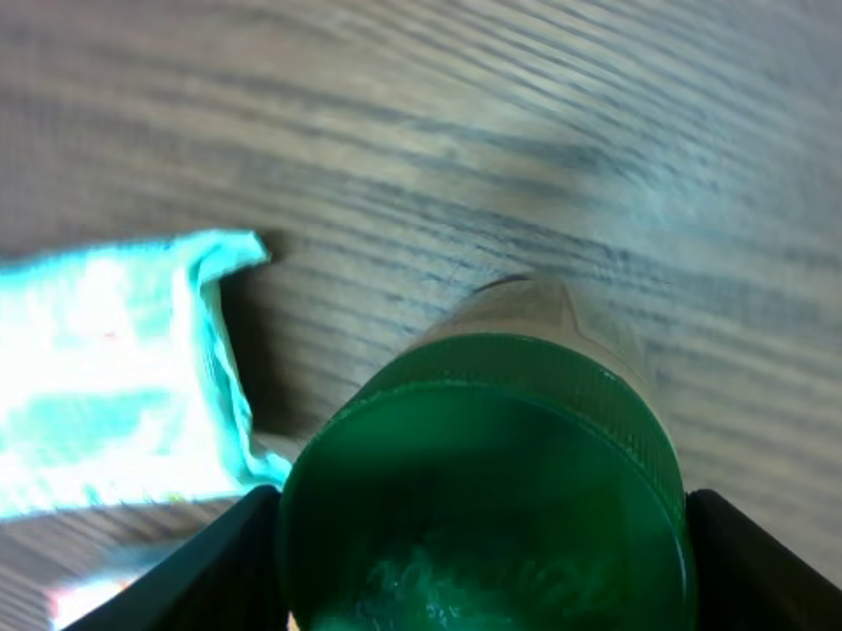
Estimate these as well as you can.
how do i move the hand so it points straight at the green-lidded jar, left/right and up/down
2 mm to the left and 21 mm up.
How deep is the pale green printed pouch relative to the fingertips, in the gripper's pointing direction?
About 53 mm along the axis.
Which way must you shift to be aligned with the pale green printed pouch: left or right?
Left, I think.
